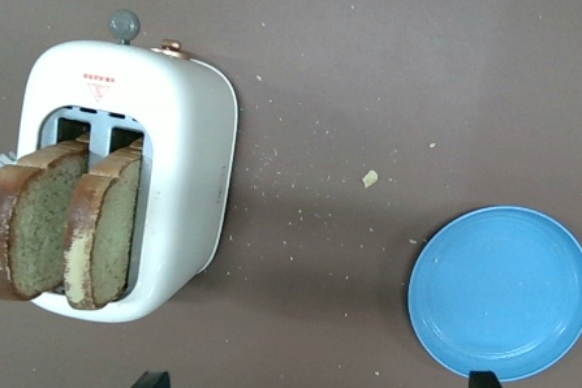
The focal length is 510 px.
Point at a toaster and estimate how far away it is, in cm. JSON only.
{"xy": [119, 94], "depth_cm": 37.1}
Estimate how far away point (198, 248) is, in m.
0.471
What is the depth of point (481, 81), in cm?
52.4
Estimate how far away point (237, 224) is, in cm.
55.0
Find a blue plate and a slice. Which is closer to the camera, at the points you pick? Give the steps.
Blue plate: at (500, 283), depth ≈ 55.4 cm
Slice: at (29, 192), depth ≈ 32.8 cm
Comparison: 32.8 < 55.4
Closer to the camera: slice
